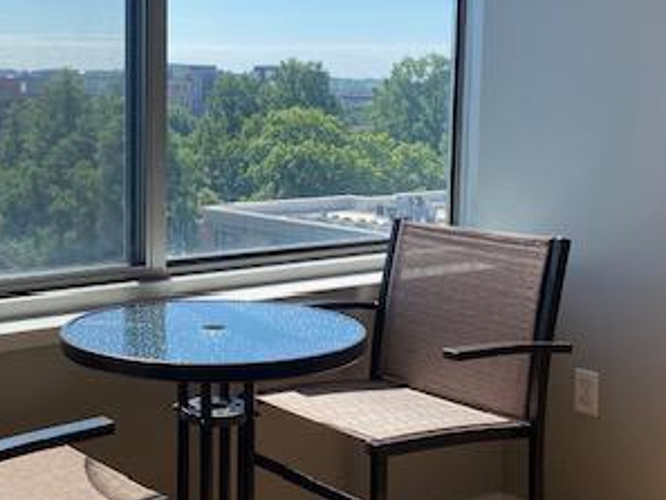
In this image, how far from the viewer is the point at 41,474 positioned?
6.00ft

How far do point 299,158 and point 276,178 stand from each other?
9 centimetres

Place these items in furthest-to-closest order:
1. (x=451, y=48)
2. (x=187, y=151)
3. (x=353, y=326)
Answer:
(x=451, y=48) → (x=187, y=151) → (x=353, y=326)

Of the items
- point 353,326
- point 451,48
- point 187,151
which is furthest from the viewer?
point 451,48

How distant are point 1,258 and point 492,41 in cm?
154

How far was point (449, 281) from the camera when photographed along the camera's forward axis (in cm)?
250

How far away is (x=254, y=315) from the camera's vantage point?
2.16 metres

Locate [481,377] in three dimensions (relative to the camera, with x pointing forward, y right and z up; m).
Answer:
(2.38, 0.32, -0.28)

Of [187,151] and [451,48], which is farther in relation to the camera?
[451,48]

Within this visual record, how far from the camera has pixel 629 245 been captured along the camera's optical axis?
274cm

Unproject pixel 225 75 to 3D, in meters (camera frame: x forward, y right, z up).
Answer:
(2.58, -0.27, 0.43)

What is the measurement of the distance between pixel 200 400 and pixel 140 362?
269mm

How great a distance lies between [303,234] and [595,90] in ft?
2.74

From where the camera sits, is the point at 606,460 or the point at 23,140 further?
the point at 606,460

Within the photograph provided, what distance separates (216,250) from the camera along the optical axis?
2.63m

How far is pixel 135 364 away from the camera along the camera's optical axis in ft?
5.72

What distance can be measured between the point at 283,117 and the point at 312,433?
0.80 m

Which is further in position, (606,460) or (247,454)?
(606,460)

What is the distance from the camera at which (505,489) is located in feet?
10.2

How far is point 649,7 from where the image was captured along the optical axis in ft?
8.69

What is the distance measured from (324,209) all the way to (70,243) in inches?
30.8

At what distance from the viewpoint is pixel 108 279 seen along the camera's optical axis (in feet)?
7.75

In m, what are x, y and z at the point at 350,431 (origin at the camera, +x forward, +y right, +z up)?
(2.13, 0.03, -0.36)
